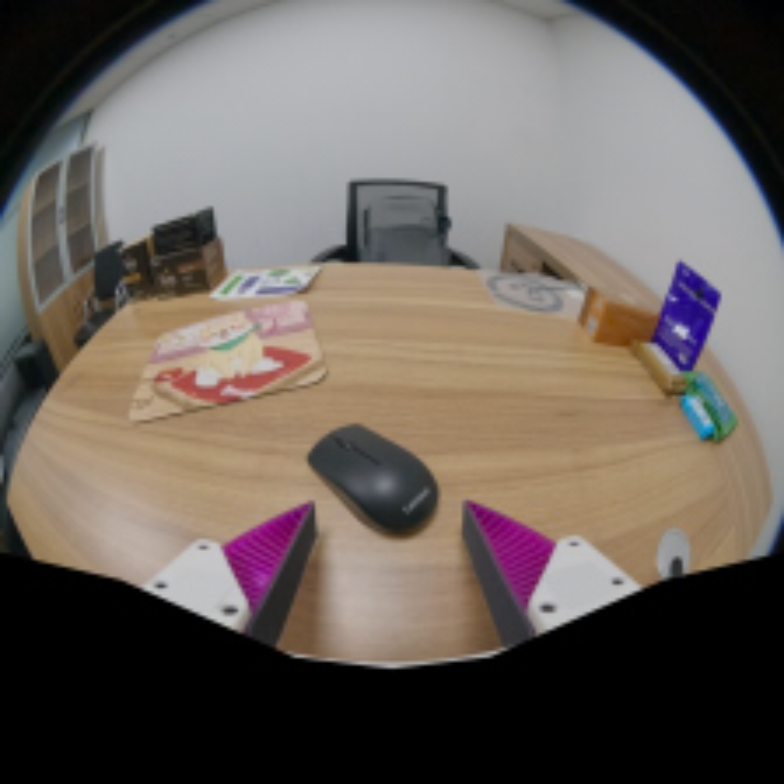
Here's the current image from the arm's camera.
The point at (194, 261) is 71 mm above the table.
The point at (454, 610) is 0 mm above the table.
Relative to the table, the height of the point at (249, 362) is 0 mm.
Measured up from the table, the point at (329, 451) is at 21 mm.
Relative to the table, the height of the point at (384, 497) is 29 mm.
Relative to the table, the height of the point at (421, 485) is 30 mm.
